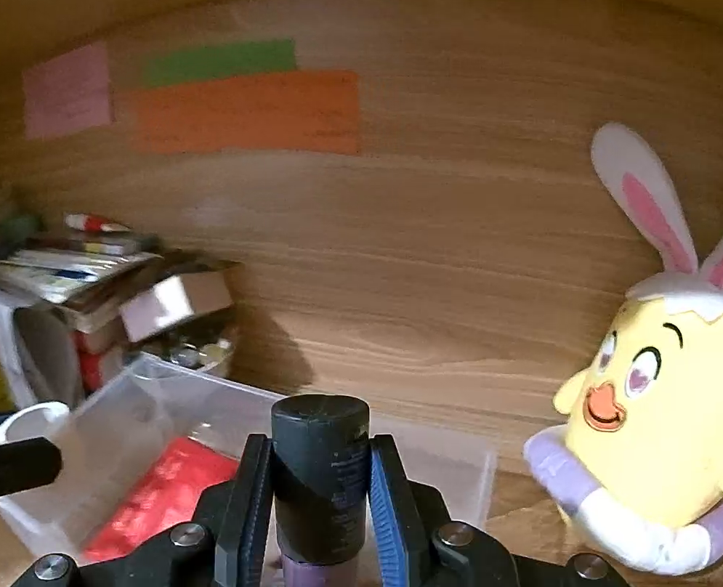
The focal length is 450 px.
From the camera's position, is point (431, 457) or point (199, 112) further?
point (199, 112)

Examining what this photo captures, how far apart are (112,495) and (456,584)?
11.59 inches

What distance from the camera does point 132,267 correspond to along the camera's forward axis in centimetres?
34.4

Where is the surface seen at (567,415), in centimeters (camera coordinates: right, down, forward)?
(18.6, 10.3, 35.9)

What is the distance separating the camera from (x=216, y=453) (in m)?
0.282

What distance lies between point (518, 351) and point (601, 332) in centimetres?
7.2

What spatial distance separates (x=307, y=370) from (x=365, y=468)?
31.2cm

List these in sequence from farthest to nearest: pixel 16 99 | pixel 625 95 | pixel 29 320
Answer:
pixel 16 99 → pixel 29 320 → pixel 625 95

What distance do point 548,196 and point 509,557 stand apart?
0.924 feet

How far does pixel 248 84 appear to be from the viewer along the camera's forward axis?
322mm

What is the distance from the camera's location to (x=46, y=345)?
12.08 inches

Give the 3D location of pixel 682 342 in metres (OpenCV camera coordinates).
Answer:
(0.176, 0.021, 0.198)

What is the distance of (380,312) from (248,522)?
0.299m

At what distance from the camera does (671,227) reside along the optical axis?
0.791 feet

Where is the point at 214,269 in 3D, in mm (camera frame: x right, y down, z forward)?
(-130, -22, 385)

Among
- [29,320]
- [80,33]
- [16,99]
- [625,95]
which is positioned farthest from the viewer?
[16,99]

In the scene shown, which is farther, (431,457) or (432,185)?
(432,185)

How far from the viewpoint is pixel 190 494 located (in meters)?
0.256

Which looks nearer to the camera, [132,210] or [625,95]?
[625,95]

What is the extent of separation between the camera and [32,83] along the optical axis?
36.1 cm

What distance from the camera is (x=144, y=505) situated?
0.247 metres

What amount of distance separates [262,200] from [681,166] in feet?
1.086

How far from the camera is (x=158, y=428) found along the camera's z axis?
1.046 ft
